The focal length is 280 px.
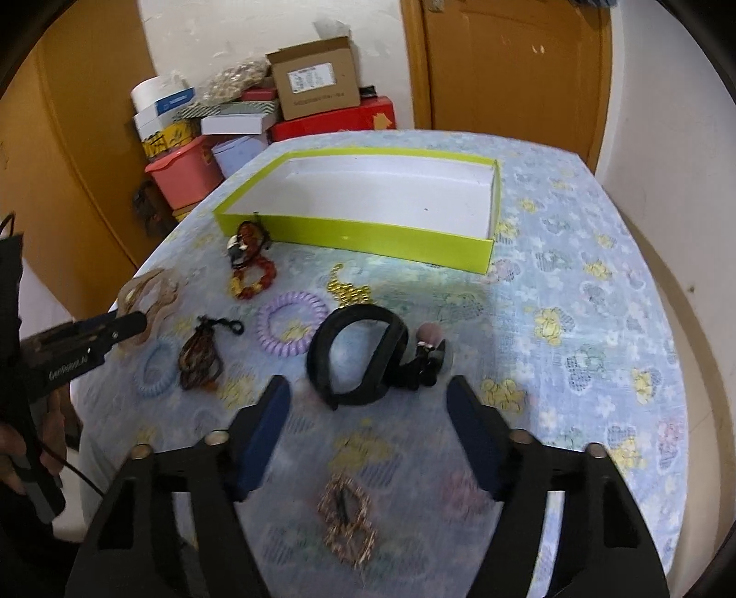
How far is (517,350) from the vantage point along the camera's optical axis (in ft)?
0.52

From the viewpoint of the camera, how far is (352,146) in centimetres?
40.0

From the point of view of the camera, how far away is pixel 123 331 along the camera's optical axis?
162mm

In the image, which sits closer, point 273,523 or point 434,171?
point 273,523

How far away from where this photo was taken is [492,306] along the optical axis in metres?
0.18

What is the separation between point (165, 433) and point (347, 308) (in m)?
0.16

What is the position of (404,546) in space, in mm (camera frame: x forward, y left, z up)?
(101, -18, -115)

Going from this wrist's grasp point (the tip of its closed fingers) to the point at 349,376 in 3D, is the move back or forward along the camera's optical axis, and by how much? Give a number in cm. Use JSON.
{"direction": "forward", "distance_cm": 3.6}

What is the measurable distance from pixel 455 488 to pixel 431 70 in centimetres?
108.5

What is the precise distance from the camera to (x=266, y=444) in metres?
0.08

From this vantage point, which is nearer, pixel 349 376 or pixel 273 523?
pixel 273 523

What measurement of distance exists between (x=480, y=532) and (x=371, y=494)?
0.198 feet

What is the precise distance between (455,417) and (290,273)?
0.18 meters

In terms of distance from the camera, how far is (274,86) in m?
0.64

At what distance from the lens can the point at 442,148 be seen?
1.171 ft

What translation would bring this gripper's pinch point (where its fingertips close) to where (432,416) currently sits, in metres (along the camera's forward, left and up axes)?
(0.014, -0.034, -0.021)

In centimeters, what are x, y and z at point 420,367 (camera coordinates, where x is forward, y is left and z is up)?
(14.7, -2.9, -3.1)

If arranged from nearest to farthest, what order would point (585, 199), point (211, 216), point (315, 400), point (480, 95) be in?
point (315, 400), point (585, 199), point (211, 216), point (480, 95)

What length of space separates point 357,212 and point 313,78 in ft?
2.34

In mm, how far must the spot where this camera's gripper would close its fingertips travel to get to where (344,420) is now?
34

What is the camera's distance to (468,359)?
160mm

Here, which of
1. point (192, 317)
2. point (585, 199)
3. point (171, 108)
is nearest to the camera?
point (192, 317)

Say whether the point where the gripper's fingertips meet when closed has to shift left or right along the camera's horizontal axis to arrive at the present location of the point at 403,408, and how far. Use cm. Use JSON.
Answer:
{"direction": "right", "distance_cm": 1.9}

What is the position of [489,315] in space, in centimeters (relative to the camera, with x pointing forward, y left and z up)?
(17.6, -8.2, -0.4)

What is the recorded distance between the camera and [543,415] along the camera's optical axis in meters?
0.13

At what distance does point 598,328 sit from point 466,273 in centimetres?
11.2
